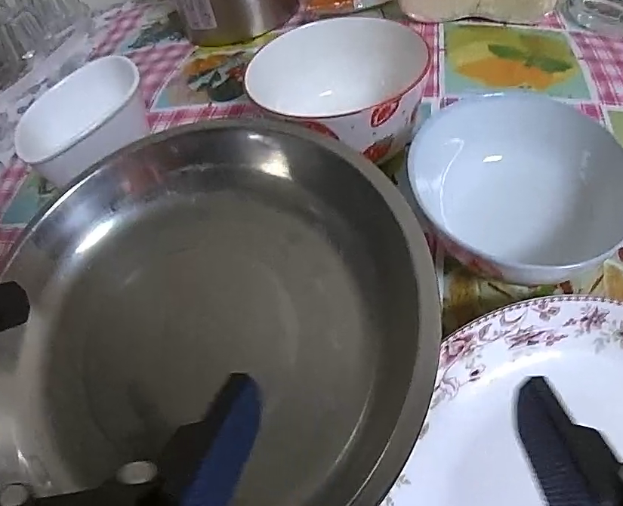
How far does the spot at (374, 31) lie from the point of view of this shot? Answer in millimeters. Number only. 283
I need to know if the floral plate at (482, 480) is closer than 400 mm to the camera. yes
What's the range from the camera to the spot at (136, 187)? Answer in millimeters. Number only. 250
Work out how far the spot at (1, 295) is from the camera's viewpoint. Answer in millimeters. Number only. 158
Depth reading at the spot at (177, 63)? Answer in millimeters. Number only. 414
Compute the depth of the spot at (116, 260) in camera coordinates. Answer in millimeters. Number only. 239
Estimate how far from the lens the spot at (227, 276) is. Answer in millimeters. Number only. 225
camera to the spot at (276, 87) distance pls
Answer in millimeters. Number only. 289
